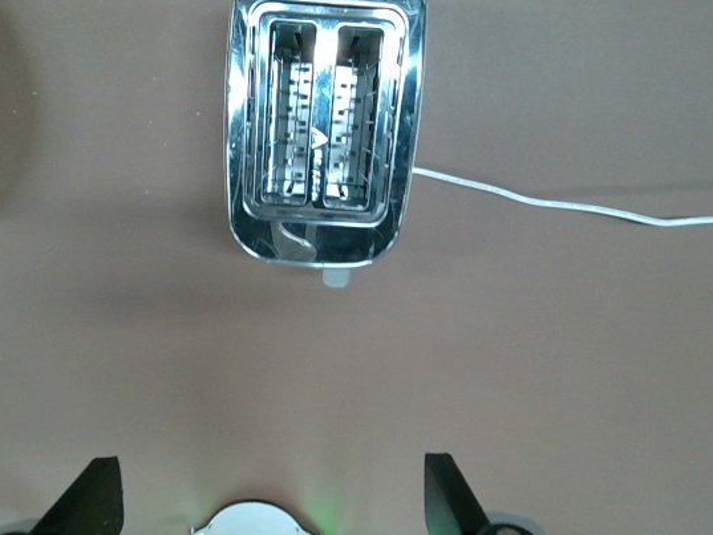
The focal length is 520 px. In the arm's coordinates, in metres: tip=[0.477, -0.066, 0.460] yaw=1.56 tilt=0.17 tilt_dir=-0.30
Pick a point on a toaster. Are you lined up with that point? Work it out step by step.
Toaster: pixel (323, 110)
Going straight down, the gripper lands at: (307, 253)
Offset right in the picture ~ 0.014 m
Offset up in the picture ~ 0.115 m
Picture right, in the arm's axes = (cos(yaw), sin(yaw)) = (cos(1.56), sin(1.56)) = (0.011, 1.000)
Picture up, in the arm's axes = (-sin(yaw), cos(yaw)) = (-1.000, 0.011)
Move = offset right * picture right + offset up * picture up = 0.014 * (0.011, 1.000) + 0.115 * (-1.000, 0.011) = (-0.115, 0.015) m
Target = tip + move = (0.477, -0.066) + (-0.115, 0.015) = (0.362, -0.051) m
Distance to move = sqrt((-0.115)**2 + 0.015**2) = 0.116 m
Lined up (within 0.02 m)? 0.116 >= 0.02, so no
